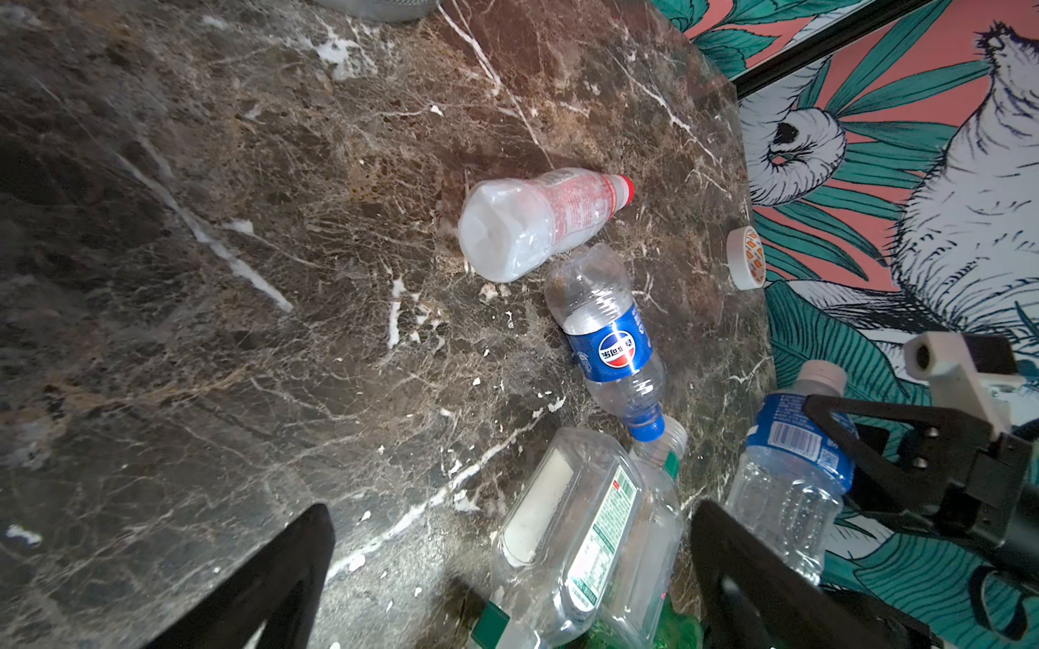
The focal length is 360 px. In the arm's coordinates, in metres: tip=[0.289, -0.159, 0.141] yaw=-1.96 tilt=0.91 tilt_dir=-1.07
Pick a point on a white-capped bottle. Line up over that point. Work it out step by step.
White-capped bottle: at (560, 539)
Where the gripper would land: (350, 458)
Offset right in the picture ≈ 0.105 m
Offset up in the picture ≈ -0.048 m
Picture right, in the arm's axes = (cos(yaw), sin(yaw)) = (cos(-1.96), sin(-1.96)) = (-0.379, -0.925)
Picture up, in the arm's axes = (-sin(yaw), cos(yaw)) = (0.925, -0.379)
Move = offset right × picture right + offset up × picture up = 0.105 × (-0.379, -0.925) + (-0.048) × (0.925, -0.379) = (-0.084, -0.079) m
Target = tip + move = (0.289, -0.159) + (-0.084, -0.079) = (0.205, -0.238) m
Length of the move = √((-0.084)² + (-0.079)²) = 0.115 m
Already lined up (within 0.02 m)? 0.115 ≥ 0.02, so no
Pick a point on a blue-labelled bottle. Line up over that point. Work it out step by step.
Blue-labelled bottle: at (590, 298)
Where the gripper would land: (350, 458)
Offset right in the picture ≈ 0.136 m
Offset up in the picture ≈ 0.090 m
Picture right, in the arm's axes = (cos(yaw), sin(yaw)) = (cos(-1.96), sin(-1.96)) = (-0.379, -0.925)
Picture up, in the arm's axes = (-sin(yaw), cos(yaw)) = (0.925, -0.379)
Move = offset right × picture right + offset up × picture up = 0.136 × (-0.379, -0.925) + 0.090 × (0.925, -0.379) = (0.032, -0.160) m
Target = tip + move = (0.289, -0.159) + (0.032, -0.160) = (0.321, -0.319) m
Length of the move = √(0.032² + (-0.160)²) = 0.163 m
Already lined up (within 0.02 m)? 0.163 ≥ 0.02, so no
